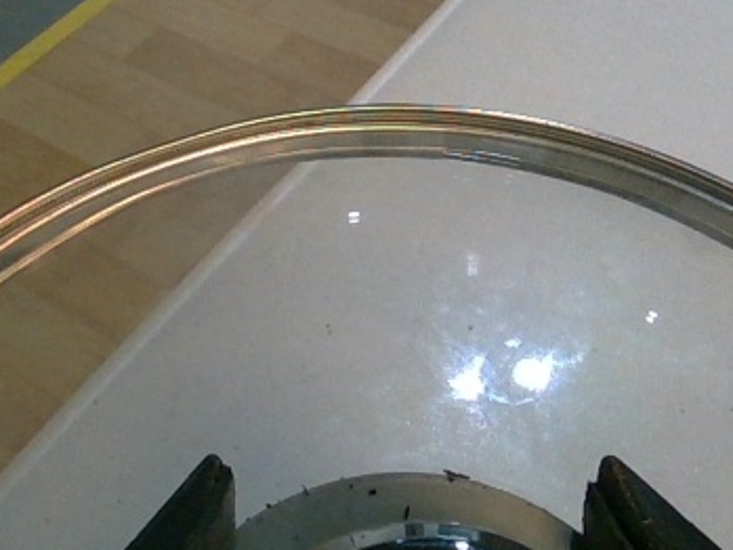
Q: whats closer to the camera the spot at pixel (1, 259) or the spot at pixel (509, 66)
Reply in plain English.
A: Comparing the spot at pixel (1, 259) with the spot at pixel (509, 66), the nearer to the camera is the spot at pixel (1, 259).
Q: depth of the spot at pixel (341, 278)
Reply in plain English.
A: In camera coordinates, the spot at pixel (341, 278) has a depth of 37.7 centimeters.
Q: dist the spot at pixel (341, 278) to the spot at pixel (318, 15)? Reply in plain English.
A: The segment joining the spot at pixel (341, 278) and the spot at pixel (318, 15) has a length of 148.0 centimeters.
Q: At what distance from the camera does the spot at pixel (673, 61) appear? Reply in plain English.
A: By my estimate, the spot at pixel (673, 61) is 46.9 centimeters from the camera.
Q: For this image, determine the depth of the spot at pixel (318, 15). Reply in plain English.
A: From where the picture was taken, the spot at pixel (318, 15) is about 175.3 centimeters away.
